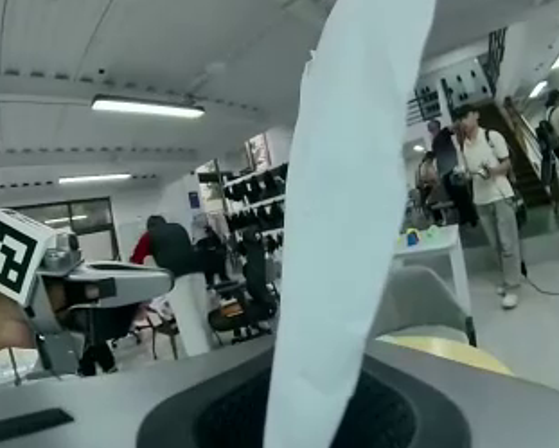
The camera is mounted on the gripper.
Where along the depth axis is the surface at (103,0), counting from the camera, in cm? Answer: 138.6 centimetres
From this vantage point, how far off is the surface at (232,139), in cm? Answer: 449.7 centimetres
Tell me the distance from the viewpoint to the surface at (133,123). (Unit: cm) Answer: 331.0 centimetres
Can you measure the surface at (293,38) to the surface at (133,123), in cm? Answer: 234.1 centimetres
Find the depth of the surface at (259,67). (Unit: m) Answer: 2.752 metres
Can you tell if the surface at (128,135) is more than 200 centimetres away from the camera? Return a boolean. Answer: True
